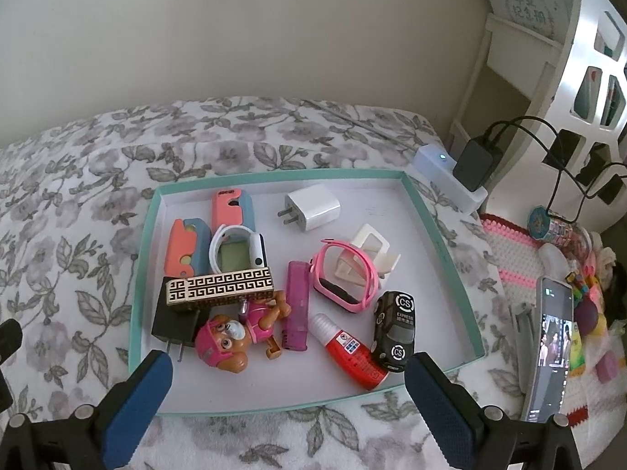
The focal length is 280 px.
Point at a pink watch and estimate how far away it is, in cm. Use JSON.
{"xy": [361, 260], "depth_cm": 22.0}
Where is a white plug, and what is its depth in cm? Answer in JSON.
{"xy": [312, 207], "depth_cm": 26.7}
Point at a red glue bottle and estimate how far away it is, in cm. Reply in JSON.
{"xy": [343, 347], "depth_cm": 20.4}
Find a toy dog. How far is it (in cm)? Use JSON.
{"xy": [224, 339], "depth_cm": 19.3}
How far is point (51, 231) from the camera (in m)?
0.284
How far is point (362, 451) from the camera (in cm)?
18.1
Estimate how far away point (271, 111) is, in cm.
41.8
